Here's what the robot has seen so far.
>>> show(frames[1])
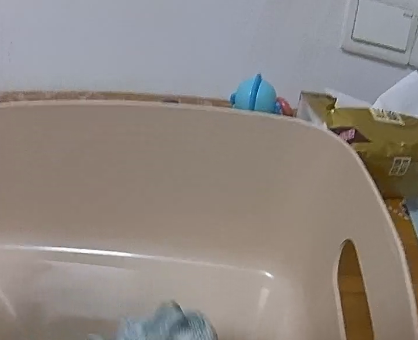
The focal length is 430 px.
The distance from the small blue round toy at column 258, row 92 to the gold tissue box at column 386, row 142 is 134 millimeters.
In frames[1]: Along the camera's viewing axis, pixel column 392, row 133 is 371 millimeters out.
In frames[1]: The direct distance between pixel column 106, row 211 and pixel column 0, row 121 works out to 95 millimeters.
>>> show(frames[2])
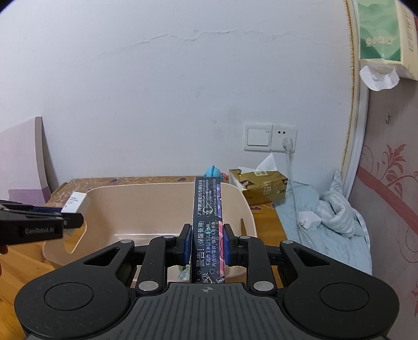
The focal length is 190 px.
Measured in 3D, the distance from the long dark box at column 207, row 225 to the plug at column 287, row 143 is 538 millimeters.
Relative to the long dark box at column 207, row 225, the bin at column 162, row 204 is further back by 233 millimeters.
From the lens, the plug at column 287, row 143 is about 578 millimeters away.
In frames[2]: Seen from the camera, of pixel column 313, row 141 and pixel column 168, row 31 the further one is pixel column 313, row 141.
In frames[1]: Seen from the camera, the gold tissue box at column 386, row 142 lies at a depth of 361 millimeters.
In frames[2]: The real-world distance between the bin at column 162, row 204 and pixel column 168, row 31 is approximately 490 millimeters.
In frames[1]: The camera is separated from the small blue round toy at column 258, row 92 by 428 millimeters.
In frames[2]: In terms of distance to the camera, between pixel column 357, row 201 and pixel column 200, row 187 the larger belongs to pixel column 357, row 201.
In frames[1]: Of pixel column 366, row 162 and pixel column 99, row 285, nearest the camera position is pixel column 99, row 285.
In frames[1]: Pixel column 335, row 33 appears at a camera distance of 483 millimeters.
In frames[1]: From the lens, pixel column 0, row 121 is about 255 millimeters away.
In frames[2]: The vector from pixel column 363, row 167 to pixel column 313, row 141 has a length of 213 millimeters.
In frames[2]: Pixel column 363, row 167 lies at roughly 511 millimeters from the camera.
